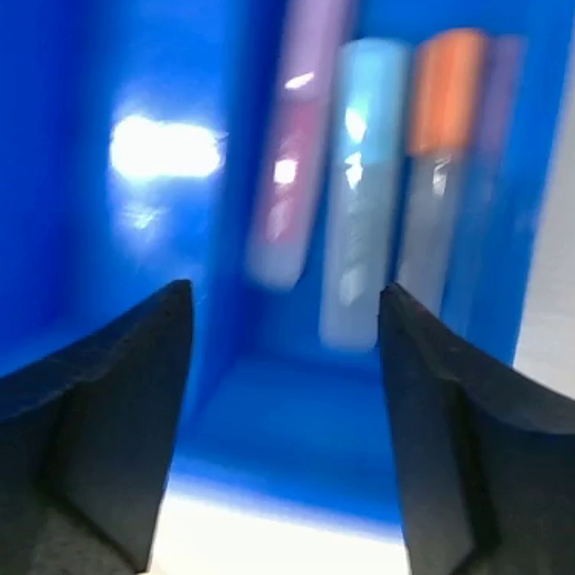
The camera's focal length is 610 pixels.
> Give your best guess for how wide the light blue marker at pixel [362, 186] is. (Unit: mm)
About 25 millimetres
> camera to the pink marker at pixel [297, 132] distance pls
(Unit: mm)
About 218 millimetres
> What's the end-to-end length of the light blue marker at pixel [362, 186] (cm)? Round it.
About 12 centimetres
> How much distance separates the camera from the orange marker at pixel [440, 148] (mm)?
About 210 millimetres
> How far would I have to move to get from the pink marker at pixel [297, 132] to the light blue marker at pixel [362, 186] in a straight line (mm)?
About 30 millimetres
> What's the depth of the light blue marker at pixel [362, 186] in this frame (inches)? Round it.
About 9 inches
